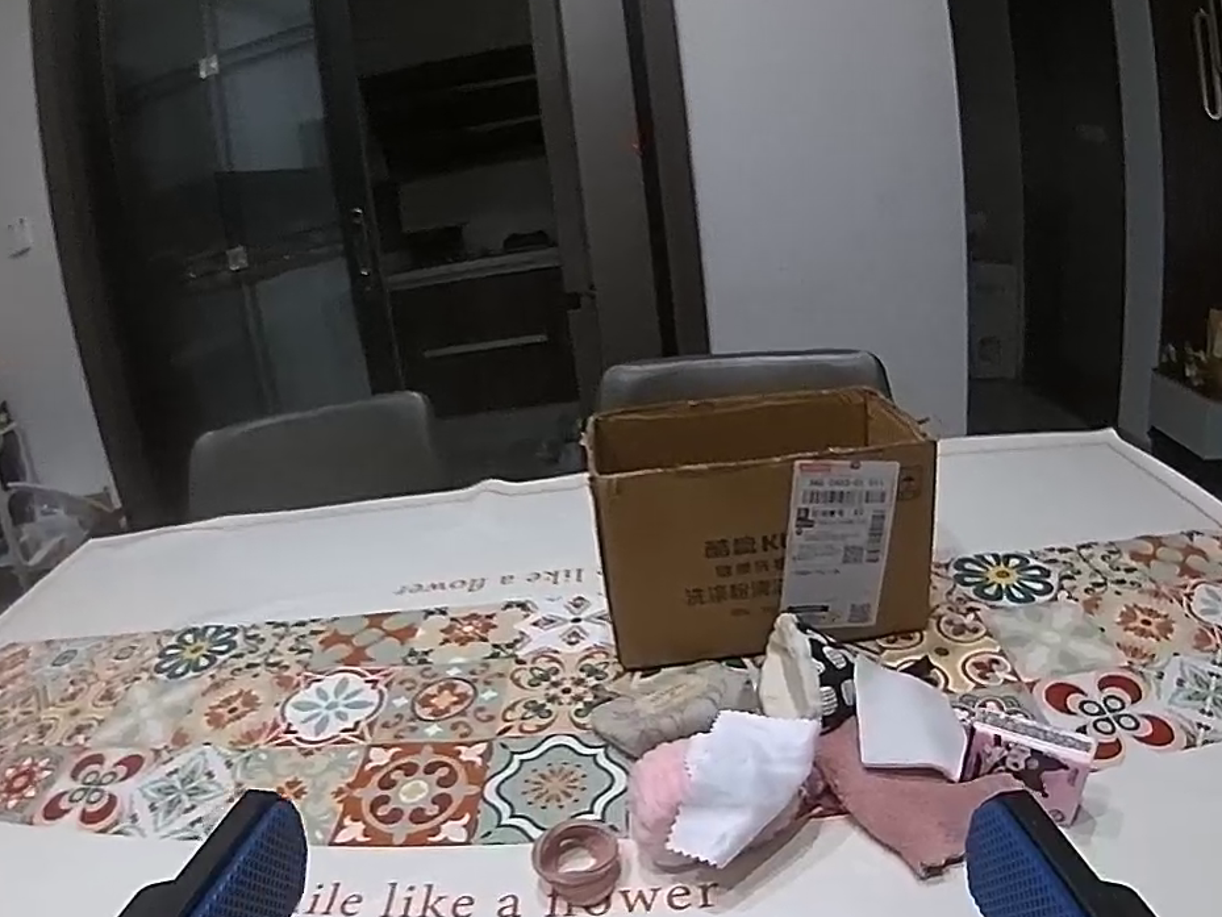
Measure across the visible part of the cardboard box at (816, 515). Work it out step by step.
Real span ≈ 23.1 cm
Edge pixels: (600, 542), (934, 501)
Apparent span = √((934 − 600)² + (542 − 501)²) = 337 px
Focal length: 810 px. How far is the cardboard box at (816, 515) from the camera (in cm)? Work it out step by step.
Distance from the camera = focal length × real span ÷ apparent span = 810 × 23.1 ÷ 337 = 55.5 cm
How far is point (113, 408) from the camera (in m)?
1.778
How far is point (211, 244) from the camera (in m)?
1.676
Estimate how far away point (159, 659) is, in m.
0.669
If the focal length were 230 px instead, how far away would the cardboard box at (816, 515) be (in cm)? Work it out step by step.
Distance from the camera = focal length × real span ÷ apparent span = 230 × 23.1 ÷ 337 = 15.8 cm
